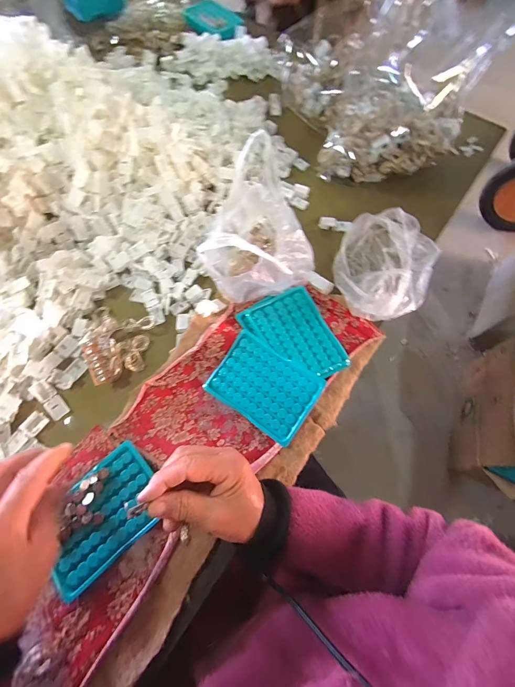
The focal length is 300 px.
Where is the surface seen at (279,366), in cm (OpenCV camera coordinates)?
(2.9, 3.0, 38.7)

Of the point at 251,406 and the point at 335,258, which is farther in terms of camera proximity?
the point at 335,258

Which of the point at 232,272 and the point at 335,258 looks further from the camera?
the point at 335,258

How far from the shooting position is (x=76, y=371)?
0.403 metres

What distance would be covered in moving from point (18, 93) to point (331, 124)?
0.521 metres

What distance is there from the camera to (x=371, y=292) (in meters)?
0.428

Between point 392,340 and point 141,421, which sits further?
point 392,340

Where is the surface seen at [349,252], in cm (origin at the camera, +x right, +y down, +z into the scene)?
(14.8, -14.7, 48.5)

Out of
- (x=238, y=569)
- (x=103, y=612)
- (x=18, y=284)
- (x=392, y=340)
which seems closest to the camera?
(x=103, y=612)

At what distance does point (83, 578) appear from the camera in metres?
0.309

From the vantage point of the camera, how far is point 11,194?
1.377ft

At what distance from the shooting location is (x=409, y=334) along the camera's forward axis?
3.956ft

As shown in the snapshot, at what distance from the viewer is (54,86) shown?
427 millimetres

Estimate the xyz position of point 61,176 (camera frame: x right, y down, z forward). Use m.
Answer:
(-0.290, -0.247, 0.445)

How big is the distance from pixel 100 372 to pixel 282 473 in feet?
0.851

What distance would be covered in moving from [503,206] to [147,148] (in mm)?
1592

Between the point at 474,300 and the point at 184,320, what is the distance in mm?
1348

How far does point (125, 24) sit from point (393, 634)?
120.3cm

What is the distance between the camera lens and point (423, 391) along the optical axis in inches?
45.46

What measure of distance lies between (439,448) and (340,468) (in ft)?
1.302

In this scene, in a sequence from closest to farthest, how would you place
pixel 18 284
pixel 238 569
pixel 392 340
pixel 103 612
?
pixel 103 612 → pixel 238 569 → pixel 18 284 → pixel 392 340

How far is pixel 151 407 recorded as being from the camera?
0.382m

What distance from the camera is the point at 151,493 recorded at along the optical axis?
268 mm
